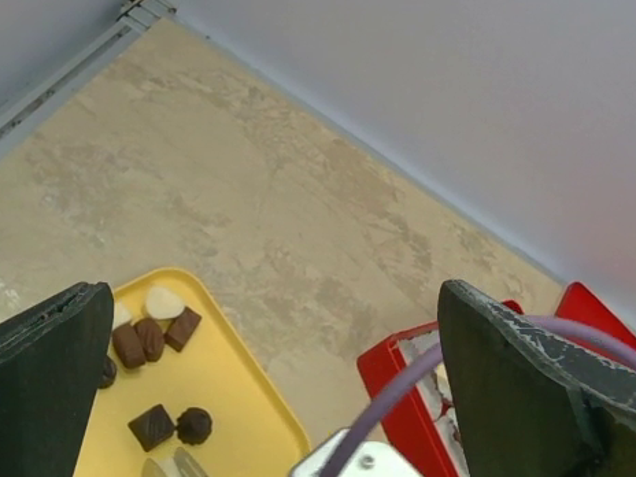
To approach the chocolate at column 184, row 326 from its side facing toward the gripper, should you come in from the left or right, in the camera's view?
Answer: Right.
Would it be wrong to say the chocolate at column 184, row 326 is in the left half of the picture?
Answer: No.
